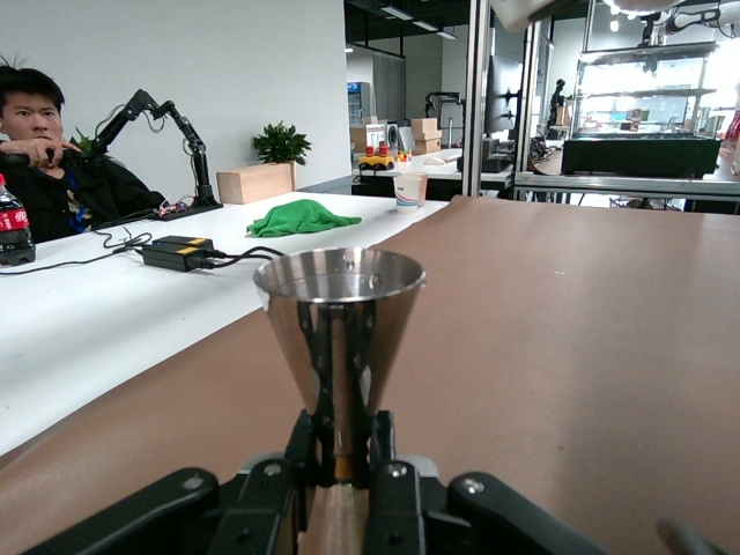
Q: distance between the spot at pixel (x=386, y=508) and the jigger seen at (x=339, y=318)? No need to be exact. Roughly 4 centimeters.
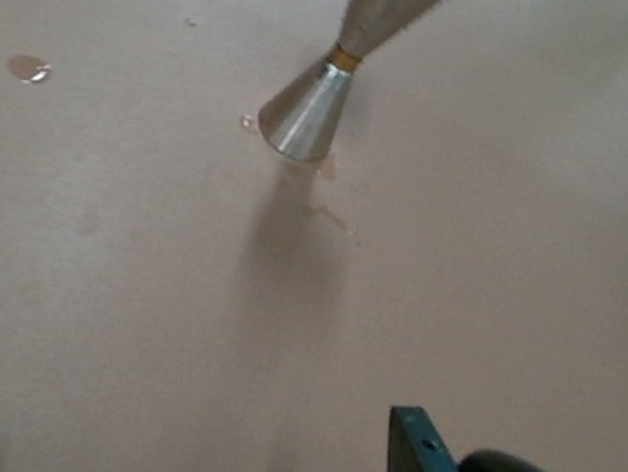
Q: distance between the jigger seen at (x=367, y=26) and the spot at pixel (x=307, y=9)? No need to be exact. Roughly 16 centimeters.
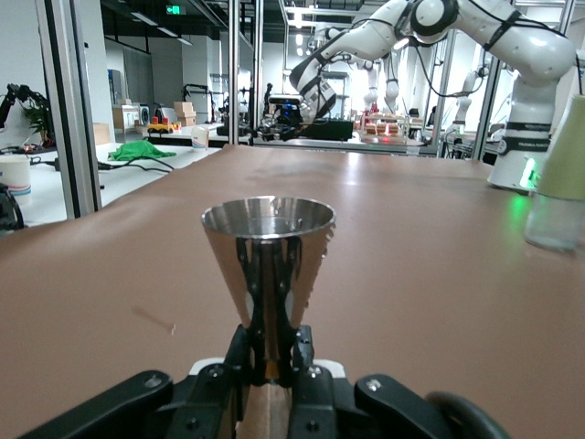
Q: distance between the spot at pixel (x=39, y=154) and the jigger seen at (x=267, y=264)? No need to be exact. Roughly 150 centimeters.
